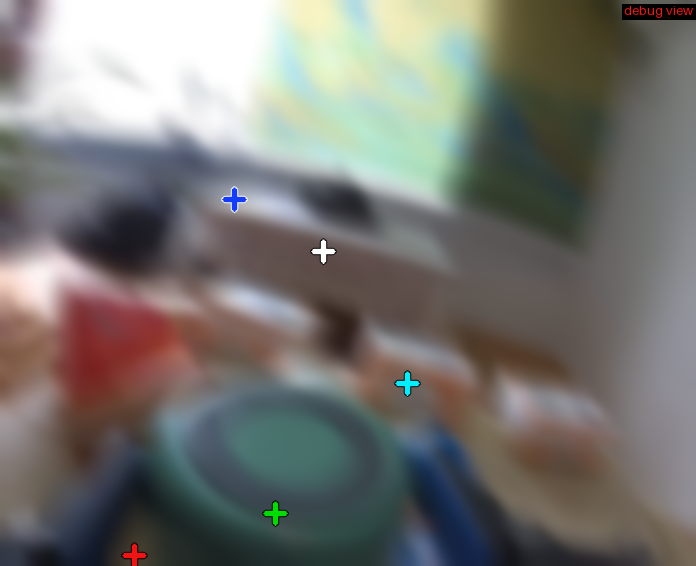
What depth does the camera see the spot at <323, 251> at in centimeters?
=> Approximately 104.4 centimetres.
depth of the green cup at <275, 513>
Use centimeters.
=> It's roughly 8.0 centimetres from the lens.
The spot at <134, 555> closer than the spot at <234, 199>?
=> Yes.
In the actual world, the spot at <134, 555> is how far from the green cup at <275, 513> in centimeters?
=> That's roughly 14.6 centimetres.
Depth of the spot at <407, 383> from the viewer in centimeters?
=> About 36.9 centimetres.
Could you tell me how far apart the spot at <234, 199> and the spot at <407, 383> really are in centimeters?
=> About 97.9 centimetres.
